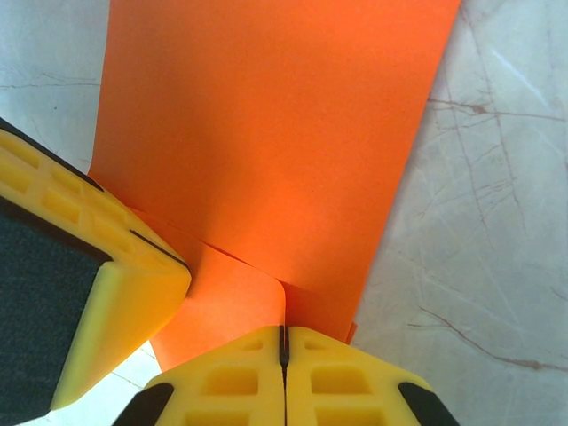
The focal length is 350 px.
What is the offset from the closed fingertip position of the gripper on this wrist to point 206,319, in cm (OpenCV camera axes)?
(-2.3, -0.4, 1.1)

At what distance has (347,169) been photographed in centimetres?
8.1

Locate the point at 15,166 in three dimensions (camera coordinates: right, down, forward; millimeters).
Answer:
(-53, -10, 70)

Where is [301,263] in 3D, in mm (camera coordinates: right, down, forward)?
(5, 12, 89)

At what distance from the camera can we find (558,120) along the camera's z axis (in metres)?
0.064

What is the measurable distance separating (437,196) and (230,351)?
0.056m

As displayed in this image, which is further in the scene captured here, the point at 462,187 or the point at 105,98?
the point at 105,98

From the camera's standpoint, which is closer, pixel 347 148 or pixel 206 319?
pixel 347 148

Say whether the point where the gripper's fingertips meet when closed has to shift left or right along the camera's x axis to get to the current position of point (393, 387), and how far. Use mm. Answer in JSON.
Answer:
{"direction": "right", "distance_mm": 18}

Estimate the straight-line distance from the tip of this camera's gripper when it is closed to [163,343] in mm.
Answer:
44

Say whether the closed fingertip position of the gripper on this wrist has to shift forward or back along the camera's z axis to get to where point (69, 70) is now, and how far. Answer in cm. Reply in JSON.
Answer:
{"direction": "forward", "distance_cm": 2.0}

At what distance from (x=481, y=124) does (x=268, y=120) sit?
47 mm

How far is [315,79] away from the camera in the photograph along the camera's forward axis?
0.081m

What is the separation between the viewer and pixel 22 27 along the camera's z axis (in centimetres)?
11.9

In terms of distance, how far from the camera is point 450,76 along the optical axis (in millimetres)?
70

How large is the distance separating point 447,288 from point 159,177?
8.3 centimetres

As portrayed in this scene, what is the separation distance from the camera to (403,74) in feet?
0.240

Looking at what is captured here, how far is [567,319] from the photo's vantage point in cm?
6.8

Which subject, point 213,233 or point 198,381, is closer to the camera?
point 198,381

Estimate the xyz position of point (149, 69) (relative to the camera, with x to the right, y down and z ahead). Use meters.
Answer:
(-0.037, -0.042, 0.100)

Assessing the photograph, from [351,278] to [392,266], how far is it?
10 millimetres

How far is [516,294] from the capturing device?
2.80 inches

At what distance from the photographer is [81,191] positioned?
88mm

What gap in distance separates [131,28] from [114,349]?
0.285 ft

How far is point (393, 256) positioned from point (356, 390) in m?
0.030
